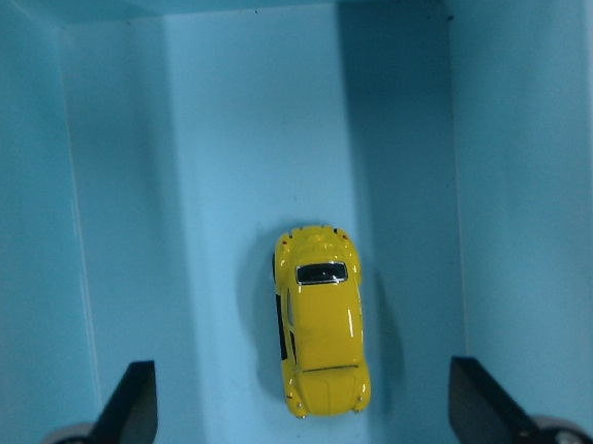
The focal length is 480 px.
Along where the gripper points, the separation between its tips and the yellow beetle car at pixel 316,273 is 7.8 centimetres.
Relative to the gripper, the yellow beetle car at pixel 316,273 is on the right.
